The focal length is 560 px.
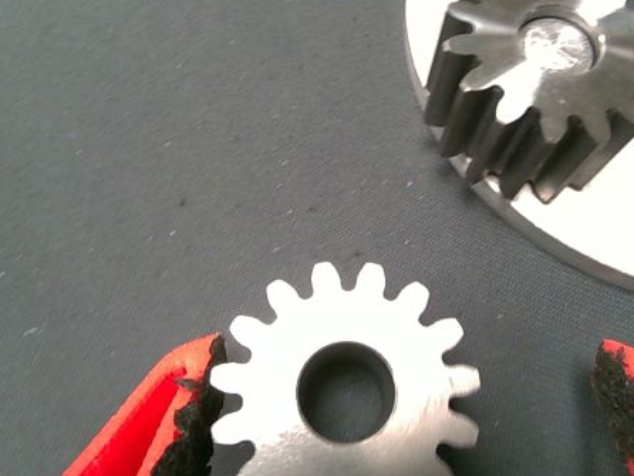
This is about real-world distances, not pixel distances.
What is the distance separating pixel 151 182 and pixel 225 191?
17 millimetres

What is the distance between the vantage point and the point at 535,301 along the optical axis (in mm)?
118

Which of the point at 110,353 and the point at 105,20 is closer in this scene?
the point at 110,353

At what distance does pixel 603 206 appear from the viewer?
11.6cm

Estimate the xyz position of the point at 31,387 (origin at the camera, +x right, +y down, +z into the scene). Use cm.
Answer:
(-5.7, 3.0, 11.6)

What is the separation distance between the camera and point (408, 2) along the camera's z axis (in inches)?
5.36

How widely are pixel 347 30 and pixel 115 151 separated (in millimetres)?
64

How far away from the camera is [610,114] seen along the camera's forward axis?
9.3 centimetres

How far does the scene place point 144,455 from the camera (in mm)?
76

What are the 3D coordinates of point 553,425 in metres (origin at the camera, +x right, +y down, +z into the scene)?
(0.048, 0.038, 0.110)

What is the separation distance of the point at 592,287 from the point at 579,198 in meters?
0.020

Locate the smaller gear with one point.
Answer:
(347,421)

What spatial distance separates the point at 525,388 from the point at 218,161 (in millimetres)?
84

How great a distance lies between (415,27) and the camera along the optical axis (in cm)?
13.4

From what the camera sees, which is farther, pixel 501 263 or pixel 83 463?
pixel 501 263

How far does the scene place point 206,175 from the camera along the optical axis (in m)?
0.129

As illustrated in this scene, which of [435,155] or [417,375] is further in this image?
[435,155]

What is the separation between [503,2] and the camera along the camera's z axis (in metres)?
0.100
